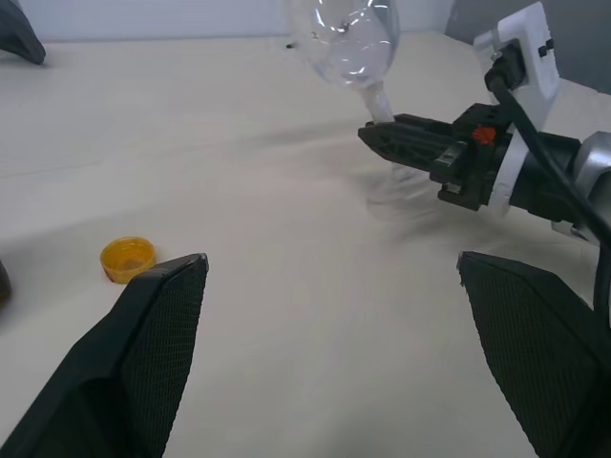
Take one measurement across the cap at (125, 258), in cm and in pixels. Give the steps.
Actual size ≈ 3.4 cm
Edge pixels: (104, 272), (150, 243)
Size in pixels = sqrt((150 - 104)^2 + (272 - 243)^2) = 54 px
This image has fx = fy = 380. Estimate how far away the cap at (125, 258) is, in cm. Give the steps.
Distance = focal length * actual size / size in pixels = 380 * 3.4 / 54 = 23.9 cm
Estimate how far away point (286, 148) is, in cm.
38.3
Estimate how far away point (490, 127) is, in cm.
22.8
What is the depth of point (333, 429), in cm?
18.0
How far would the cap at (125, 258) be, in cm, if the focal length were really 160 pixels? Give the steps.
Distance = focal length * actual size / size in pixels = 160 * 3.4 / 54 = 10.1 cm
